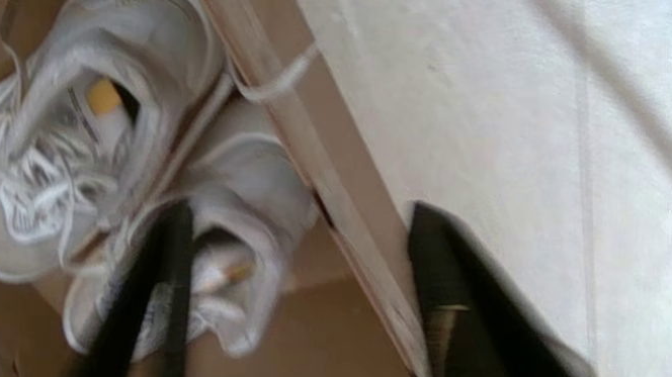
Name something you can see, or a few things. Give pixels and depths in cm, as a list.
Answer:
- box (306, 365): 45.0 cm
- shoes (84, 131): 35.4 cm

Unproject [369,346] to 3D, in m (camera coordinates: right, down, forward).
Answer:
(0.022, 0.107, 0.443)

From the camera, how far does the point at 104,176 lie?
1.192 feet

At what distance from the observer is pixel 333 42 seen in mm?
445

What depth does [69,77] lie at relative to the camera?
12.92 inches

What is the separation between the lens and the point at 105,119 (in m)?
0.349

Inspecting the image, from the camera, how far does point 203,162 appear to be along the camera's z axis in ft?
1.209

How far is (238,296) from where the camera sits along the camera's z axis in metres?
0.385

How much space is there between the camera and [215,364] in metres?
0.478

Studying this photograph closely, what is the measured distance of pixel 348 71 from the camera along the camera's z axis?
1.501 feet
